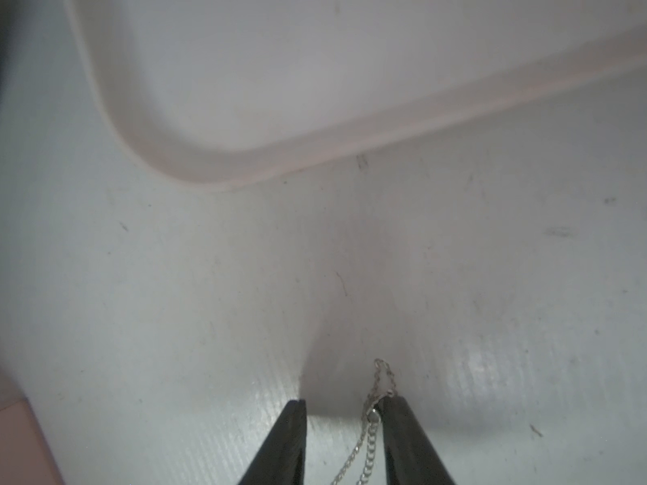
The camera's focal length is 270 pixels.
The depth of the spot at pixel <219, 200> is 9.1 cm.
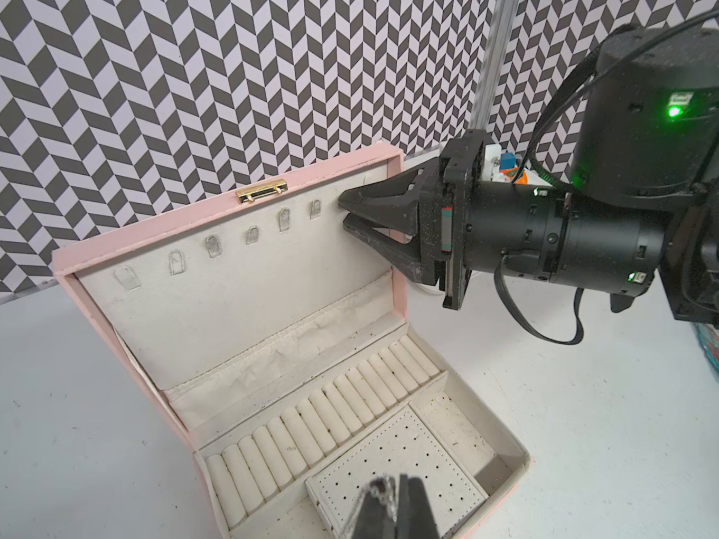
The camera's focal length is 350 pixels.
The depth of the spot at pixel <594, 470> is 35.3 cm.
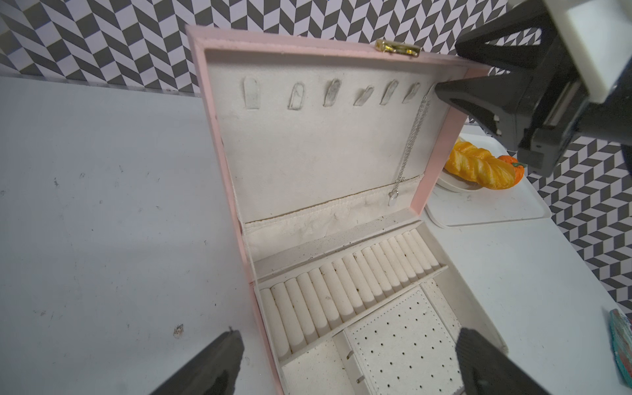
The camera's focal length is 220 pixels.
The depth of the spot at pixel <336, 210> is 24.5 cm.
